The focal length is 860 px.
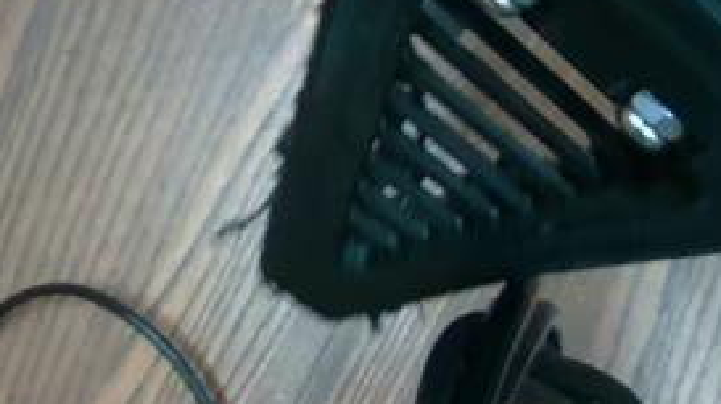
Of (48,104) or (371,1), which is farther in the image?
(48,104)

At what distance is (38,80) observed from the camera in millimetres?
365

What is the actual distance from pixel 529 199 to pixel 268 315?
0.247 m

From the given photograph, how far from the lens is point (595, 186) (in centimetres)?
10.0

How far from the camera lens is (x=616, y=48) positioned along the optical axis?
85 mm

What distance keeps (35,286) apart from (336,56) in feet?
0.948

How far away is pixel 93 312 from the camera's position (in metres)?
0.352

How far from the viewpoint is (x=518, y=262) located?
0.112 m

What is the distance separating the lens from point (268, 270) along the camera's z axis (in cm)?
13.1

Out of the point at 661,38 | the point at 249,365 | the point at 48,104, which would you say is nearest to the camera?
the point at 661,38

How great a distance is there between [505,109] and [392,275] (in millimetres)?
34

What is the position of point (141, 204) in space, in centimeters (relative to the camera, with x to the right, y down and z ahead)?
(-8.8, 0.2, 35.4)

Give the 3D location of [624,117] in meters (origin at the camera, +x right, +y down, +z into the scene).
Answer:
(0.028, -0.009, 0.091)

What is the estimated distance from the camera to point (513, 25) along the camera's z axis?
3.76 inches

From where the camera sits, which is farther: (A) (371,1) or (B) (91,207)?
(B) (91,207)

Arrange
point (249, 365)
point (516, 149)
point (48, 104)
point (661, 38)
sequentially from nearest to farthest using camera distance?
point (661, 38) < point (516, 149) < point (249, 365) < point (48, 104)

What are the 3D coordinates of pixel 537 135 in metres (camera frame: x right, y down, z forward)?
(0.021, -0.008, 0.102)

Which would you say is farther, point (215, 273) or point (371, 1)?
point (215, 273)

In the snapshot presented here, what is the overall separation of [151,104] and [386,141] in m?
0.265

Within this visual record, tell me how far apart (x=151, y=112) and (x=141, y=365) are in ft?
0.336

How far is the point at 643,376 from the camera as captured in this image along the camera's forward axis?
32.2 centimetres

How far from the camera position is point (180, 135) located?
13.98 inches

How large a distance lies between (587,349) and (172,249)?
16.9 centimetres
